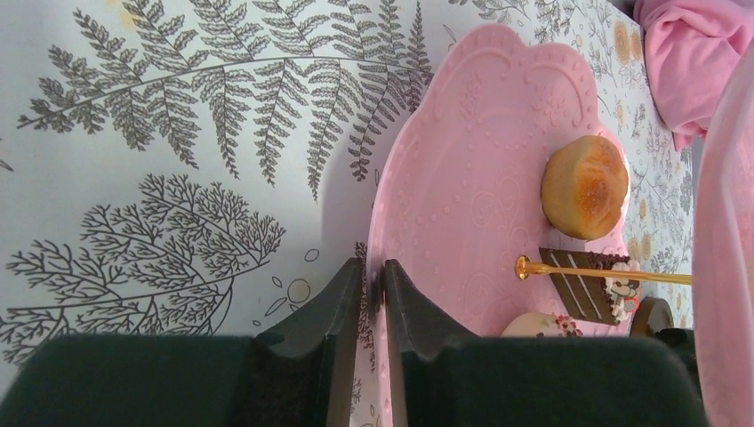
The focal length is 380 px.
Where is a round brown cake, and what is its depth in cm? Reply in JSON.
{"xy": [585, 186], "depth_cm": 21.5}
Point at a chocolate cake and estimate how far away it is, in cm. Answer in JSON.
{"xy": [582, 285], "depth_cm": 22.8}
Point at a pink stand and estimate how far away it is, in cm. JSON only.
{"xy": [480, 177], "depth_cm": 20.1}
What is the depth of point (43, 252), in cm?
9.4
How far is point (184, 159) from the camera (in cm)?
11.5
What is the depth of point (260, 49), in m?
0.131
